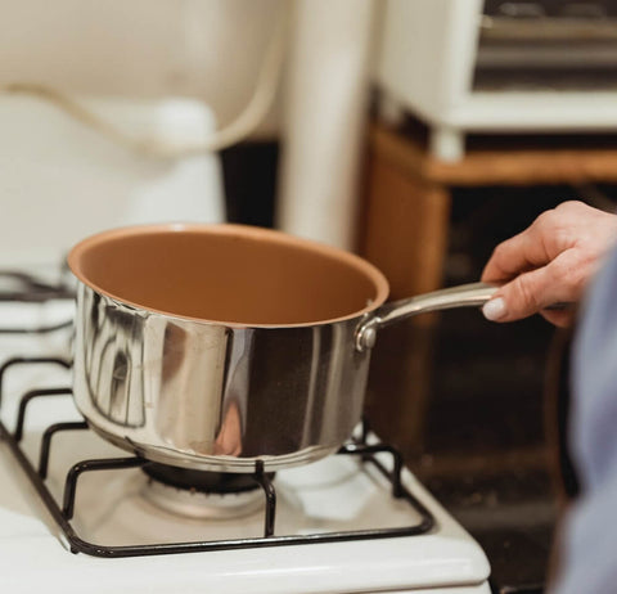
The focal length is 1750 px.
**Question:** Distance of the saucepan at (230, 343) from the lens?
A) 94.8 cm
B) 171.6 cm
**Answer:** A

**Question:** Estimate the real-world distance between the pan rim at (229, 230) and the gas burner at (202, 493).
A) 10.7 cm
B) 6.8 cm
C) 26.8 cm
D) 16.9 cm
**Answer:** D

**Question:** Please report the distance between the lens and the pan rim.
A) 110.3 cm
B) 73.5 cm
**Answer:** A

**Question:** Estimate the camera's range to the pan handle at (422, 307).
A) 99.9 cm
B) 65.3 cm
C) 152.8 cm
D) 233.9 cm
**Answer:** A

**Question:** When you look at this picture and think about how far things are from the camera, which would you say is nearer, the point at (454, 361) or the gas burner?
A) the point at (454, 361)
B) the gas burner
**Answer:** B

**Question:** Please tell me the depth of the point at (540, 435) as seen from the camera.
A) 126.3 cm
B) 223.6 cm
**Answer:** A

